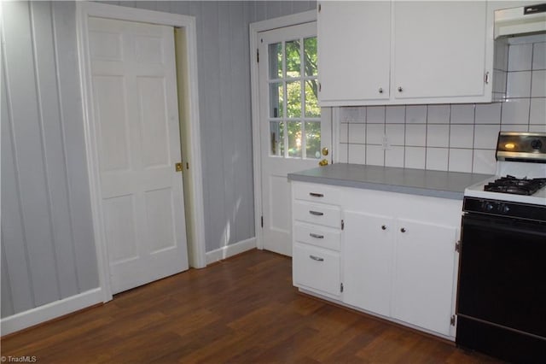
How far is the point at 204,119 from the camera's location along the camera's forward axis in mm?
3701

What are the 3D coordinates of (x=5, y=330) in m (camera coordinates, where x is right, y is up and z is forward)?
(-1.66, -0.92, 2.68)

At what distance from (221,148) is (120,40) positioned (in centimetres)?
122

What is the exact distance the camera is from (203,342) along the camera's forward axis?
2600 mm

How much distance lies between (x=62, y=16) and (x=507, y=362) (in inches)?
131

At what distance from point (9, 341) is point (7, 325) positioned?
0.33 feet

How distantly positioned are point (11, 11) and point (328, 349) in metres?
2.71

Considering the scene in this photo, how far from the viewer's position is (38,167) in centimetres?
275

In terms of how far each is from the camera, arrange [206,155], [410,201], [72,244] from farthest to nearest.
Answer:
[206,155] → [72,244] → [410,201]

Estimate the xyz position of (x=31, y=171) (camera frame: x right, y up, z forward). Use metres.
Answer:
(-1.52, 0.07, 2.71)

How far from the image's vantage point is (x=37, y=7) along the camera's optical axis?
2.66 meters

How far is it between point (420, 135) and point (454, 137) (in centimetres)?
24

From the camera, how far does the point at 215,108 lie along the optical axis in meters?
3.78

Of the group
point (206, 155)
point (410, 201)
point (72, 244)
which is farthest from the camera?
point (206, 155)

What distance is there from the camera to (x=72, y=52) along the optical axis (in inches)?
112

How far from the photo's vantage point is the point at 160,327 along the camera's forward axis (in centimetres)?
279

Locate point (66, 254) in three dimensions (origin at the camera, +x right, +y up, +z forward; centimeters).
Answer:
(-140, -49, 294)

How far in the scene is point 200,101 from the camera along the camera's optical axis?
3.65 meters

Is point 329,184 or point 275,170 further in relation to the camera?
point 275,170

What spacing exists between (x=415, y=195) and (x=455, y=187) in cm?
22

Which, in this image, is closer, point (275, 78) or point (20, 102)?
point (20, 102)

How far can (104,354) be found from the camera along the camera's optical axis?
249 cm

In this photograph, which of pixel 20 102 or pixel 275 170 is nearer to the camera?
pixel 20 102
